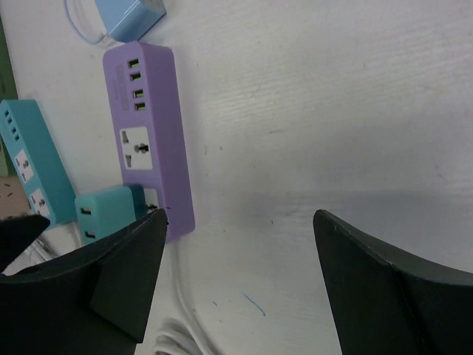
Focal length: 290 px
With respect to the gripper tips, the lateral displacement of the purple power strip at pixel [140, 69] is 2.8 inches to the left.
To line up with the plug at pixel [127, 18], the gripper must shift left.
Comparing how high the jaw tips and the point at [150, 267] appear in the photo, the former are higher.
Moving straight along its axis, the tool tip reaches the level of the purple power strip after 4.5 inches.
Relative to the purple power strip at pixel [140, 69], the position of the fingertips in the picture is lower.
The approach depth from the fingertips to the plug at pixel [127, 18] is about 5.8 inches.
